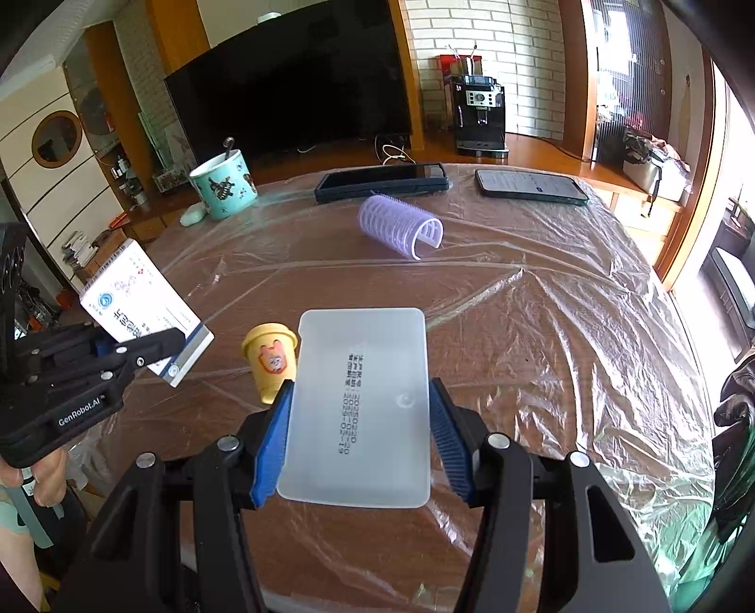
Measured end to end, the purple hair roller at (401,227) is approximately 0.079m.
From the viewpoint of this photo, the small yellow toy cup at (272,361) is 0.162m away.
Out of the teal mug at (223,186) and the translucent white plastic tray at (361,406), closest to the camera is the translucent white plastic tray.
